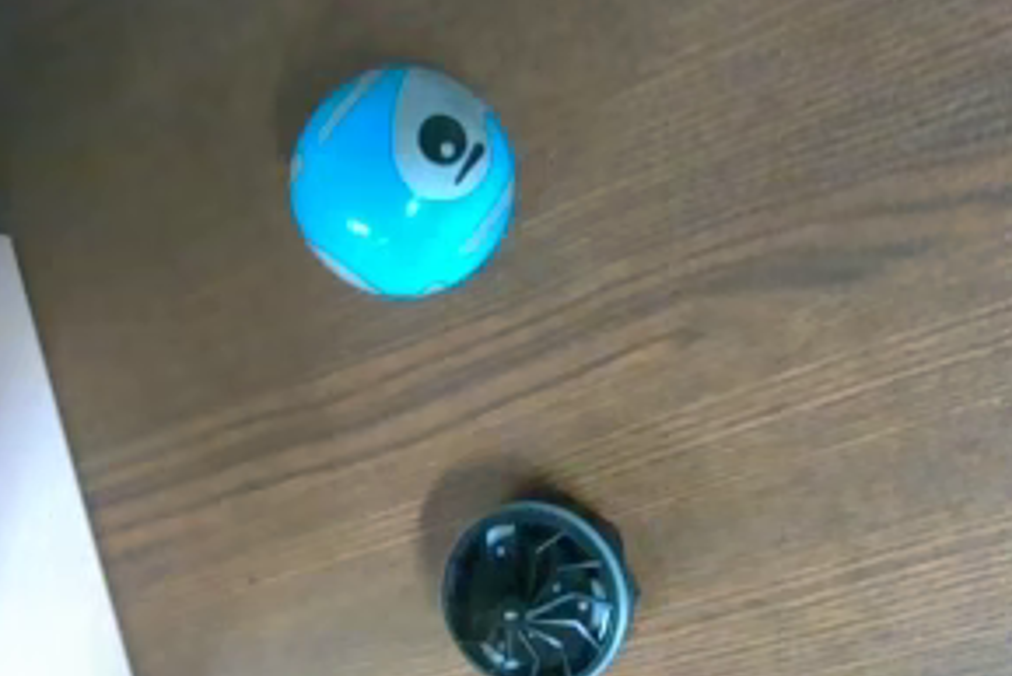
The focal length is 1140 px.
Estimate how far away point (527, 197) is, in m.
0.327
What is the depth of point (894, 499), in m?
0.292
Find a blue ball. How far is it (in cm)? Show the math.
Location: (400, 169)
Edge pixels: (323, 103), (482, 261)
Size in the image = sqrt((482 - 323)^2 + (261 - 103)^2) = 224 px
True size: about 5.7 cm
Depth = focal length * true size / size in the image = 1140 * 5.7 / 224 = 29.0 cm
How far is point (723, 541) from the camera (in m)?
0.309
